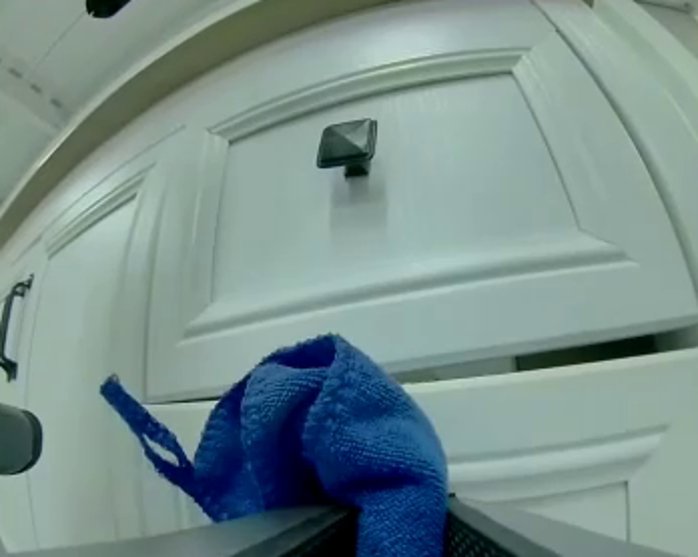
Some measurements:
(1) Check: the low panel at [604, 427] nearer than 4 cm to camera?
Solution: no
(2) What's the depth to point [189, 515]? Give it in centimetres. Number only.
Solution: 11.7
(3) From the camera, how far is point [654, 233]? Give it in centimetres. Number only.
Solution: 9.4
(4) between point [624, 189] and point [564, 93] which is further from camera
Solution: point [564, 93]
